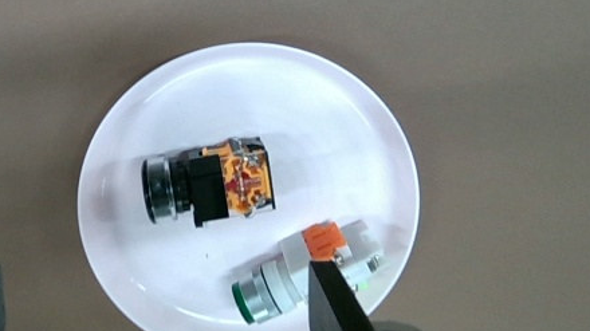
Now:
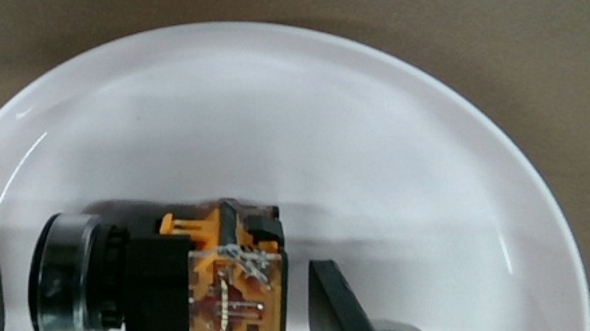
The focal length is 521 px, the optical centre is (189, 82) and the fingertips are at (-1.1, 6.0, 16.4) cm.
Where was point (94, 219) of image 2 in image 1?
[166, 157]
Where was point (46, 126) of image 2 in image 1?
[130, 116]
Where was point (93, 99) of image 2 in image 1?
[153, 97]
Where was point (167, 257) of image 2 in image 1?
[209, 165]
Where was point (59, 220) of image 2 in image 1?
[149, 161]
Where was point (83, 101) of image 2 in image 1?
[148, 98]
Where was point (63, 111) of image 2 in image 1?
[138, 106]
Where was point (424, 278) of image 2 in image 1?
[338, 160]
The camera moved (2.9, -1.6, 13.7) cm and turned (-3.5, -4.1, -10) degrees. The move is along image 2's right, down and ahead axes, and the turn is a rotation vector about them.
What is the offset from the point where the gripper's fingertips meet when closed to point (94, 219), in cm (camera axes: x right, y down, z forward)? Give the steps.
Same point in image 1: (166, 157)
Lens distortion: small
With the camera's turn undone = (166, 157) rotated by (3.5, 4.1, 10) degrees = (193, 123)
Parallax in x = 193 - 94 = 99 px
Pixels from centre = 193 - 189 = 4 px
Depth = (focal length * move right - pixels from centre * move ahead) / parallax = (521 * 2.9 - 4 * 13.7) / 99 = (1510.9 - 54.8) / 99 = 1456.1 / 99 = 14.7 cm
Right of the camera = (x - centre x) * depth / focal length = (94 - 189) * 14.7 / 521 = -2.7 cm
Down from the camera = (y - centre y) * depth / focal length = (219 - 82) * 14.7 / 521 = 3.9 cm
Offset = (right, down, depth) - fingertips = (-2.7, 3.9, 14.7) - (-1.1, 6.0, 16.4) = (-1.6, -2.1, -1.7) cm
Between the fingers? no
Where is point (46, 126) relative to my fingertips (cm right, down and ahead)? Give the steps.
Same point in image 1: (130, 116)
Lens distortion: small
With the camera's turn undone = (130, 116) rotated by (3.5, 4.1, 10) degrees = (165, 77)
Parallax in x = 165 - 46 = 119 px
Pixels from centre = 165 - 189 = -24 px
Depth = (focal length * move right - pixels from centre * move ahead) / parallax = (521 * 2.9 - (-24) * 13.7) / 119 = (1510.9 - (-328.8)) / 119 = 1839.7 / 119 = 15.5 cm
Right of the camera = (x - centre x) * depth / focal length = (46 - 189) * 15.5 / 521 = -4.3 cm
Down from the camera = (y - centre y) * depth / focal length = (126 - 82) * 15.5 / 521 = 1.3 cm
Offset = (right, down, depth) - fingertips = (-4.3, 1.3, 15.5) - (-1.1, 6.0, 16.4) = (-3.2, -4.7, -0.9) cm
Between the fingers? no
